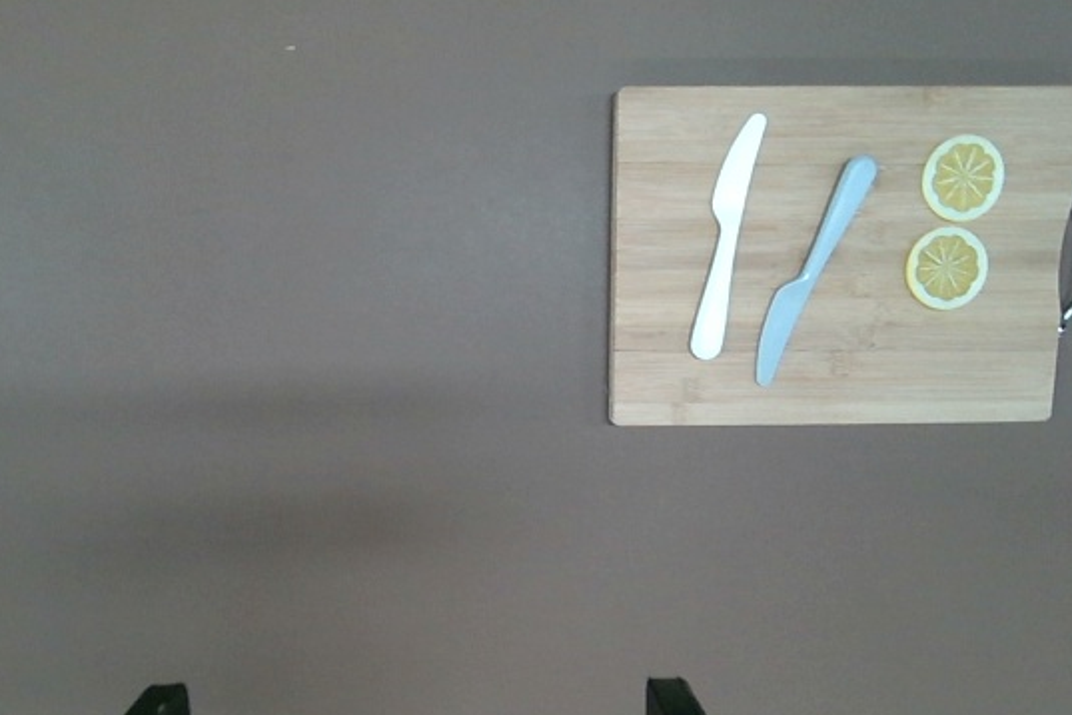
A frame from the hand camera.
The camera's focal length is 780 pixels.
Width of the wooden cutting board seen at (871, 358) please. Just about 32.1 cm.
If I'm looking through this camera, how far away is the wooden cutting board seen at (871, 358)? I'd say 56.0 cm.
